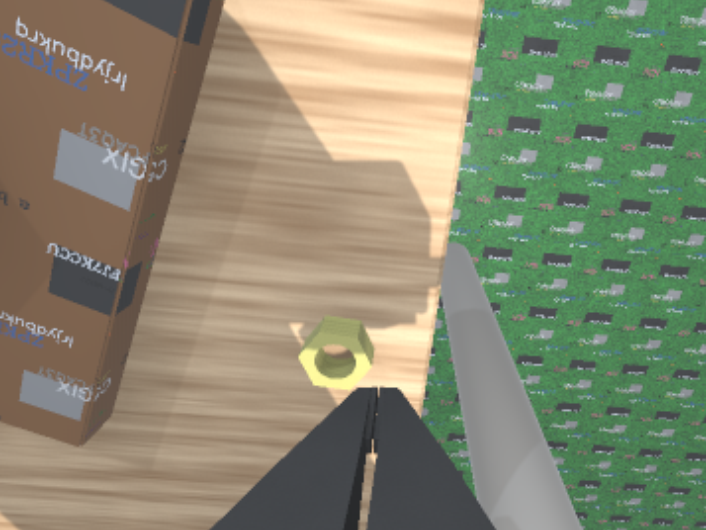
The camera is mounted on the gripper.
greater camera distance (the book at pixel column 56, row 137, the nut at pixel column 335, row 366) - The nut
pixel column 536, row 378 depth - 1.105 metres
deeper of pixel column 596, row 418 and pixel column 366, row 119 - Pixel column 596, row 418
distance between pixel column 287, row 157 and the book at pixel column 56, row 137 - 0.067 metres
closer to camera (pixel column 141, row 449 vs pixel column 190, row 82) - Pixel column 190, row 82
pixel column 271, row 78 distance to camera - 0.137 metres
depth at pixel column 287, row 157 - 0.146 metres
